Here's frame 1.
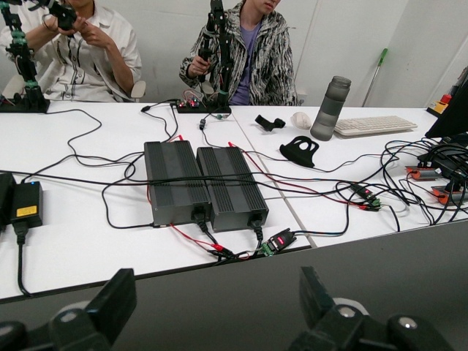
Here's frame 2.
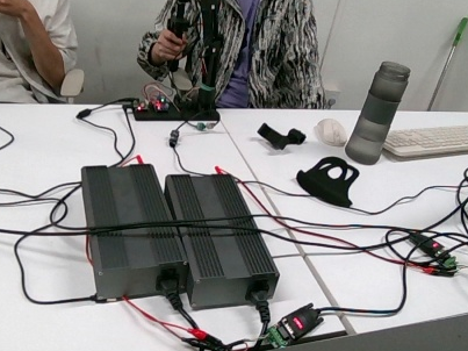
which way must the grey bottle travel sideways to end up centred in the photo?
Left
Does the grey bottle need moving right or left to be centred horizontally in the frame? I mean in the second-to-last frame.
Left
